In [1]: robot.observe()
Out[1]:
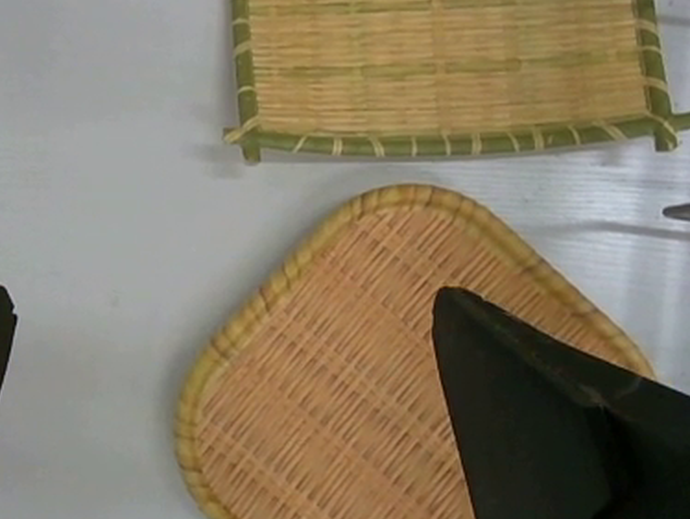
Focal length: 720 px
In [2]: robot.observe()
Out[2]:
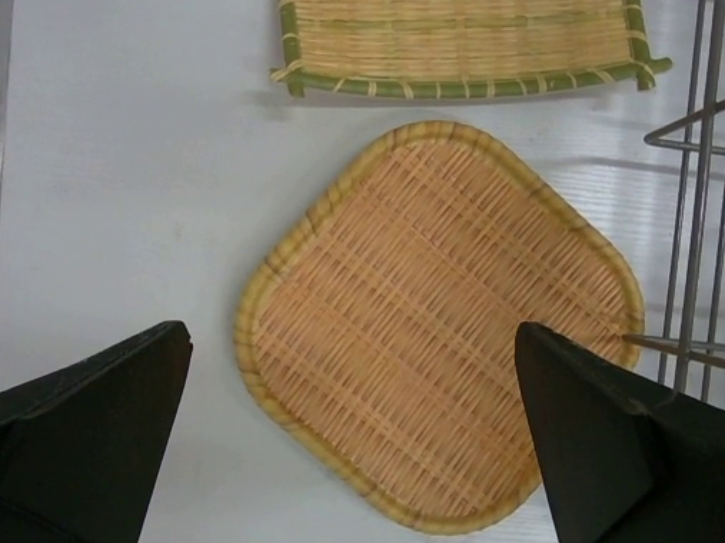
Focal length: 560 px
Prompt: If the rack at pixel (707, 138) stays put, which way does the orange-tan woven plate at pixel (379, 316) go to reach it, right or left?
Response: right

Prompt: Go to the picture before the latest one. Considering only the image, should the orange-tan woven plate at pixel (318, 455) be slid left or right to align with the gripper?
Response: left

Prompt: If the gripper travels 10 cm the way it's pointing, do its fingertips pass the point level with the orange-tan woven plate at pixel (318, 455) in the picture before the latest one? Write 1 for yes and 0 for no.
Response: 1

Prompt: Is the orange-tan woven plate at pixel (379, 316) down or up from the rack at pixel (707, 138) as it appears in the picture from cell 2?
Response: down

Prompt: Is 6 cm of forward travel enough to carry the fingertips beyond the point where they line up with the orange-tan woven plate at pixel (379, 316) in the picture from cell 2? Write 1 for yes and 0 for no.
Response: 0

